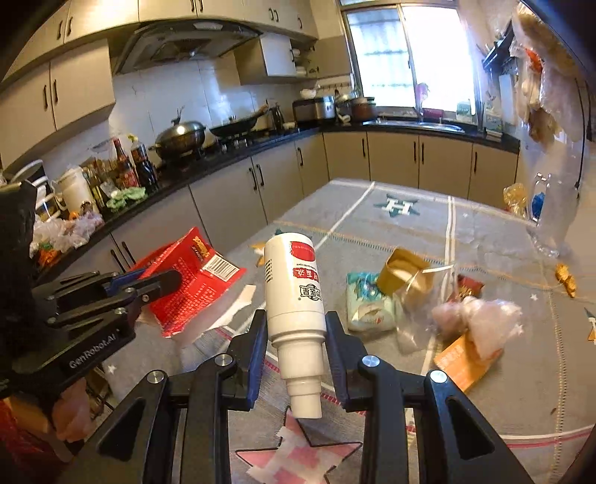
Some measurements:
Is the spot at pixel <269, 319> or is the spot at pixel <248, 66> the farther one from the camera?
the spot at pixel <248, 66>

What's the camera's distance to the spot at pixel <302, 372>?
Looks like 3.8 in.

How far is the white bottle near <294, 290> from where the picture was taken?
About 4.5 in.

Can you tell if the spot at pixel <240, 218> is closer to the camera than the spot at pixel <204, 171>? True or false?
False

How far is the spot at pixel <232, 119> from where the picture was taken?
Around 49.0 in.

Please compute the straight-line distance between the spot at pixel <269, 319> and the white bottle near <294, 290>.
approx 0.8 in

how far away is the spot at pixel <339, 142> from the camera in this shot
Maybe 59.5 in.

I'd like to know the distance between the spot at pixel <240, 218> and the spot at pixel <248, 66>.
It comes to 49.5 in.

